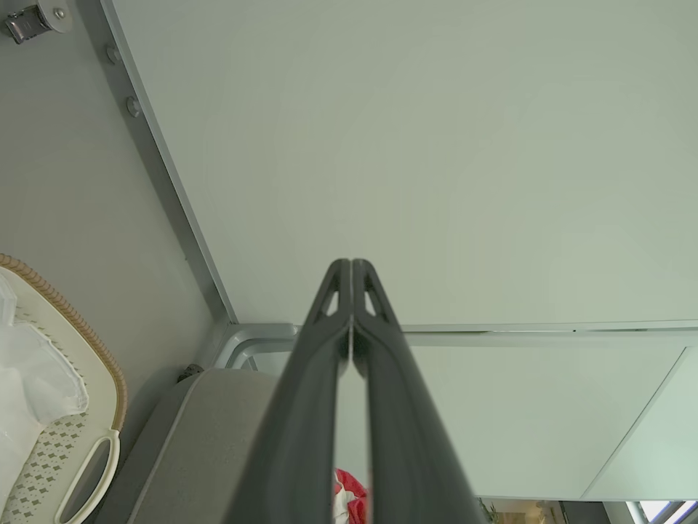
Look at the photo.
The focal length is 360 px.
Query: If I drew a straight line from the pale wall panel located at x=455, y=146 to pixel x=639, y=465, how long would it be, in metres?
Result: 1.207 m or so.
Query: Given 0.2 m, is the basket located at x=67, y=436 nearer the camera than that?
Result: no
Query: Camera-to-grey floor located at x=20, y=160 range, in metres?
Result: Roughly 0.450 m from the viewpoint.
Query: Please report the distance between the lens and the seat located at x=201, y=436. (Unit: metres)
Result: Depth: 0.615 m.
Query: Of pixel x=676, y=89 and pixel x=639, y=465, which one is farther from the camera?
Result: Pixel x=639, y=465 sits farther back.
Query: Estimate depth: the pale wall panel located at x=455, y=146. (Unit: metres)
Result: The camera is 0.606 m from the pale wall panel located at x=455, y=146.
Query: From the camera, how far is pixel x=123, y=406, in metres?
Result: That's 0.460 m.
